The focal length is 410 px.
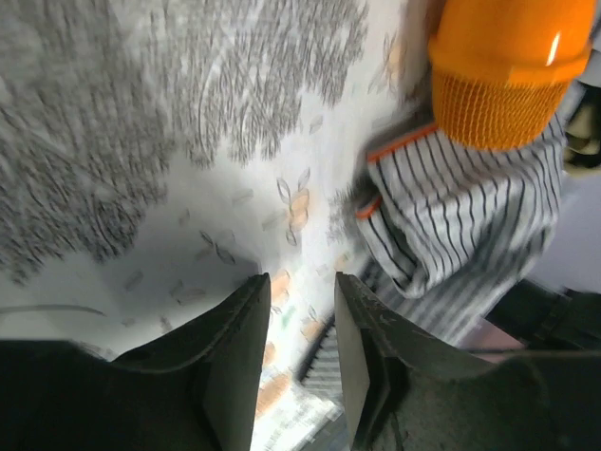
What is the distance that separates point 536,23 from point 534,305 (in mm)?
373

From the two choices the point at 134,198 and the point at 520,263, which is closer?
the point at 134,198

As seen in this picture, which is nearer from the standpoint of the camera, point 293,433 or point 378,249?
point 378,249

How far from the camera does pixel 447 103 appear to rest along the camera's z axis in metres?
0.142

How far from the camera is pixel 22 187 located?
0.077m

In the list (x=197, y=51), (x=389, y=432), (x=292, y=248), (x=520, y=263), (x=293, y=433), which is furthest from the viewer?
(x=293, y=433)

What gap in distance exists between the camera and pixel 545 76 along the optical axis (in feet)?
0.391

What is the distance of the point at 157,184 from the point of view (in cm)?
9.8

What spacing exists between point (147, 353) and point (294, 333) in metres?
0.127

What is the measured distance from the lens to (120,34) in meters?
0.076

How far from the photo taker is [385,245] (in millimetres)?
170

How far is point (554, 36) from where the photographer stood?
0.115m

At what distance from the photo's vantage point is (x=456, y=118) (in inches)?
5.60

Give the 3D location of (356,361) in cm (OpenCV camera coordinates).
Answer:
(1.3, 3.1, 9.3)

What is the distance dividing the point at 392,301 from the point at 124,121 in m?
0.161

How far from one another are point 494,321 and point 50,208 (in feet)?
1.494

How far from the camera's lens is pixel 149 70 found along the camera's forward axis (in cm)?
8.3

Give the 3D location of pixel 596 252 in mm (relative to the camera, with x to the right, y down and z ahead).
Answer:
(498, 45, 677)

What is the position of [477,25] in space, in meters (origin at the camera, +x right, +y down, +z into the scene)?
(0.053, -0.060, 0.121)

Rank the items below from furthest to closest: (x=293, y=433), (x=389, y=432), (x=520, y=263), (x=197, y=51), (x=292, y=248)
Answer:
1. (x=293, y=433)
2. (x=520, y=263)
3. (x=292, y=248)
4. (x=197, y=51)
5. (x=389, y=432)

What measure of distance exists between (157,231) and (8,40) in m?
0.052

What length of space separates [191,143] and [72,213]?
31 millimetres

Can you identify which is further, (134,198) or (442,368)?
(134,198)
